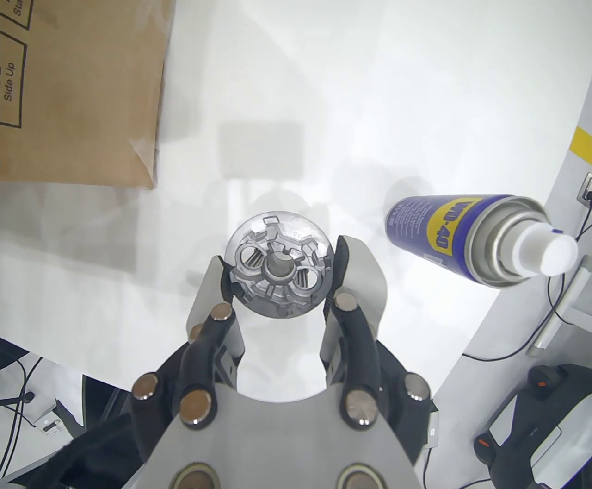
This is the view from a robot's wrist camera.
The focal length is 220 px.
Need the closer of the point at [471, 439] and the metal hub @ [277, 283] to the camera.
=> the metal hub @ [277, 283]
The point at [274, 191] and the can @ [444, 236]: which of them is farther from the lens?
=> the point at [274, 191]
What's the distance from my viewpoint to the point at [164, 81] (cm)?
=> 17.2 centimetres
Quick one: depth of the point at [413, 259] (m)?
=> 0.201 metres
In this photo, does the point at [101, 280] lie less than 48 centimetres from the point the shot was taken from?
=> yes
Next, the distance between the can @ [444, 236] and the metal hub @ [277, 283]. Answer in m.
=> 0.092 metres
